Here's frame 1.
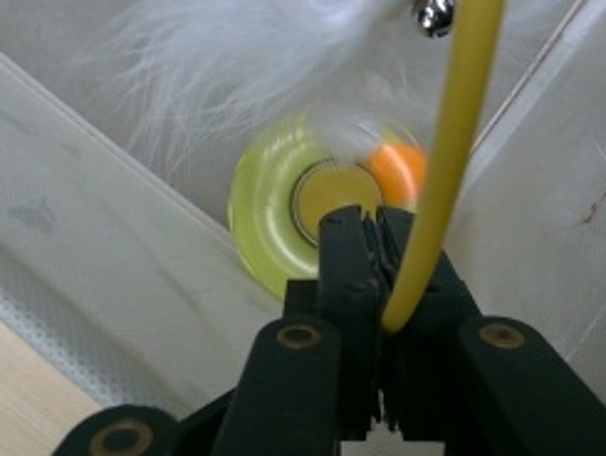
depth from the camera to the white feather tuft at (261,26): 0.262 m
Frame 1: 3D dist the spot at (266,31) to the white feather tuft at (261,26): 0.003 m
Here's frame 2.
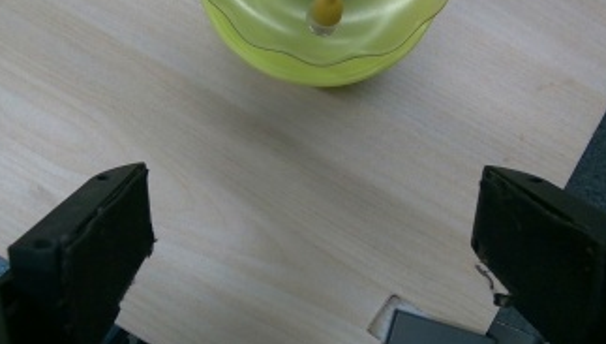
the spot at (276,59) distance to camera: 0.128 m
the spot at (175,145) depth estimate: 0.173 m
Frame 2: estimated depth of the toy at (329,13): 0.106 m
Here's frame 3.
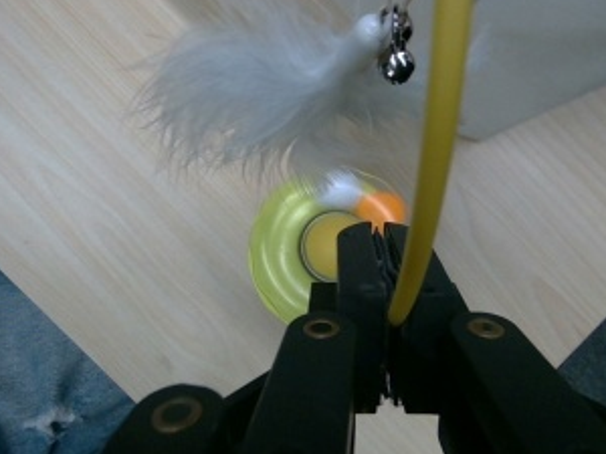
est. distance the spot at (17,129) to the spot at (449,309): 0.314 m
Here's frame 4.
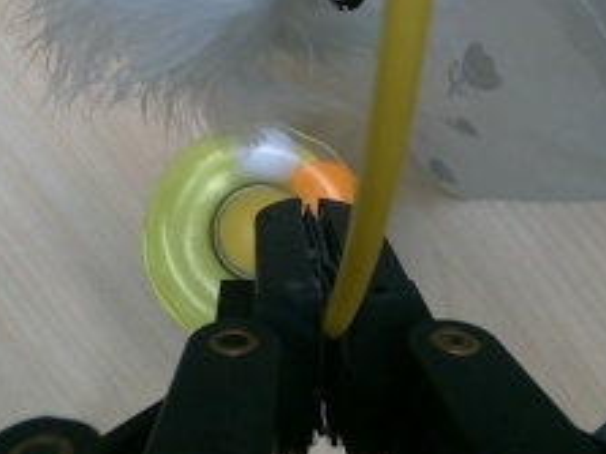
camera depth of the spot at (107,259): 0.309 m
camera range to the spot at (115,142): 0.308 m
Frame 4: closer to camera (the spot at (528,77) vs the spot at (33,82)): the spot at (528,77)
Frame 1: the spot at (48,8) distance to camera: 0.272 m
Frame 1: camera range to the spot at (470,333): 0.073 m
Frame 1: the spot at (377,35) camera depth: 0.258 m
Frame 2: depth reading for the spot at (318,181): 0.177 m
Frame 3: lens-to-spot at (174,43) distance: 0.298 m
